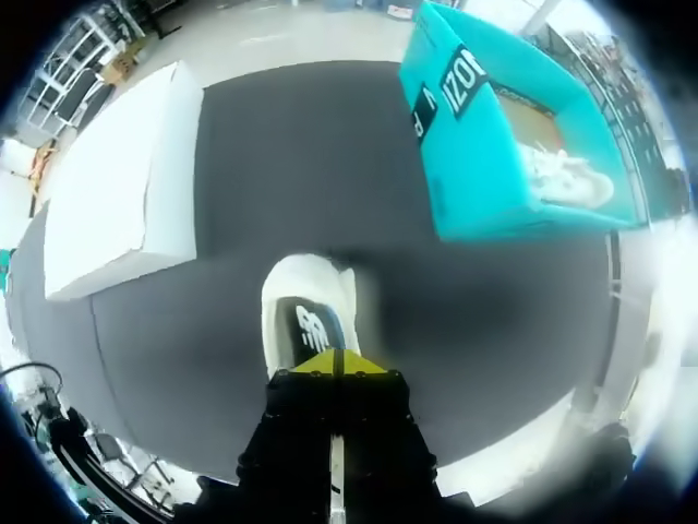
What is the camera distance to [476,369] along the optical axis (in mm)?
261

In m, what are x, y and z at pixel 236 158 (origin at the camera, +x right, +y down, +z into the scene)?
(-0.139, -0.139, 0.257)

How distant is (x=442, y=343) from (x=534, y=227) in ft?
0.585

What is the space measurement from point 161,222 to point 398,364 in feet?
1.027

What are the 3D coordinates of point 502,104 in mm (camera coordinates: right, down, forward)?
(116, -117, 105)

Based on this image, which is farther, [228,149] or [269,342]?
[228,149]

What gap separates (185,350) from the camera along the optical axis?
246 millimetres

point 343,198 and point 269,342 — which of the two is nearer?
point 269,342

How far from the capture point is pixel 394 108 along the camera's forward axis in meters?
0.266

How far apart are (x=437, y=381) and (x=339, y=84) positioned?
44.1 centimetres

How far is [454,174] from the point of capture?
193 mm

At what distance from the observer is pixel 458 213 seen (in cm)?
19.9

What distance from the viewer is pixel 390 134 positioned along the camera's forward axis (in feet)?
0.867

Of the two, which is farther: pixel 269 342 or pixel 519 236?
pixel 519 236

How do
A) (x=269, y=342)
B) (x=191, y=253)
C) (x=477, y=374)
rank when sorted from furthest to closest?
1. (x=477, y=374)
2. (x=191, y=253)
3. (x=269, y=342)

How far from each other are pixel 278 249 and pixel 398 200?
0.152 m

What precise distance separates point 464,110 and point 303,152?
191mm

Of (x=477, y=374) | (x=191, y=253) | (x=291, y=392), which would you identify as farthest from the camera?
(x=477, y=374)

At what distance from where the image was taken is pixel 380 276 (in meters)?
0.258

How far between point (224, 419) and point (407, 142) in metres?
0.462

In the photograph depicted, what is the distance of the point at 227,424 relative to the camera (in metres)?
0.244

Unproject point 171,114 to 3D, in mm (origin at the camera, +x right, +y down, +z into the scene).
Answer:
(-212, -189, 181)

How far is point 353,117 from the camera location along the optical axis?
0.263 metres
